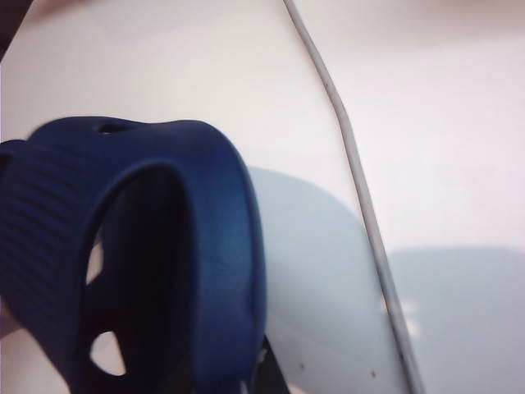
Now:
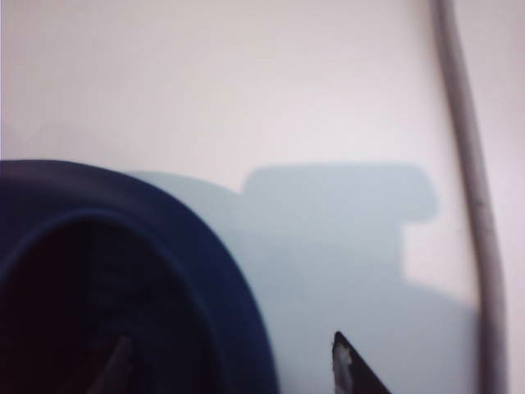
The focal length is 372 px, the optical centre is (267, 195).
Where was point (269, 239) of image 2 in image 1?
[252, 150]
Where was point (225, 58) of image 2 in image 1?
[216, 84]
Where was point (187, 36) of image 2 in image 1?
[196, 83]
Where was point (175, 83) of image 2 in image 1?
[195, 105]
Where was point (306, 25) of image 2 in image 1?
[250, 52]
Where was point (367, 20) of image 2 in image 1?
[277, 37]
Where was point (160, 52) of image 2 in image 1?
[185, 96]
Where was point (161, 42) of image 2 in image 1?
[184, 91]
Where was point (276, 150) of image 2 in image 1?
[247, 111]
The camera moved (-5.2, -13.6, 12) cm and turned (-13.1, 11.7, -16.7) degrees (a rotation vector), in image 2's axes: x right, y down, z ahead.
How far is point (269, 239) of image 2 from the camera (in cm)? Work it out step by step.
Same point in image 1: (252, 150)
Lens distortion: small
Without the rotation = (252, 150) rotated by (13.1, -11.7, 16.7) degrees = (200, 44)
Parallax in y = 44 - 239 = -195 px
Pixels from centre = 44 - 195 = -151 px
Depth = (focal length · move down - pixels from centre · move ahead) / parallax = (372 · (-13.6) - (-151) · 12) / (-195) = (-5059.2 - (-1812)) / (-195) = -3247.2 / (-195) = 16.7 cm
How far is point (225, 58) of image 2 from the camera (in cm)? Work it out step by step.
Same point in image 1: (216, 84)
Lens distortion: small
Without the rotation = (216, 84) rotated by (13.1, -11.7, 16.7) degrees = (180, -48)
Parallax in y = -48 - 58 = -106 px
Pixels from centre = -48 - 195 = -243 px
Depth = (focal length · move down - pixels from centre · move ahead) / parallax = (372 · (-13.6) - (-243) · 12) / (-106) = (-5059.2 - (-2916)) / (-106) = -2143.2 / (-106) = 20.2 cm
